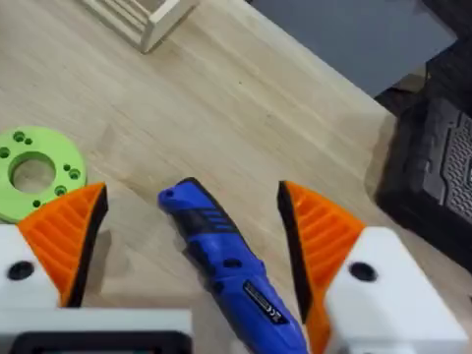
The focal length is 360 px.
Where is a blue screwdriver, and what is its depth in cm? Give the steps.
Location: (224, 257)
Edge pixels: (208, 288), (257, 258)
Apparent size = sqrt((257 - 208)**2 + (288 - 258)**2) = 57 px
True size ~ 5.2 cm
Distance from the camera = focal length * true size / apparent size = 360 * 5.2 / 57 = 32.8 cm
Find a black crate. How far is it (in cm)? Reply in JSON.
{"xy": [446, 168], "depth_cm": 41.6}
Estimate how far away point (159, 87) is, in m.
0.401
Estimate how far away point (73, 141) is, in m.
0.349
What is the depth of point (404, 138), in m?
0.463
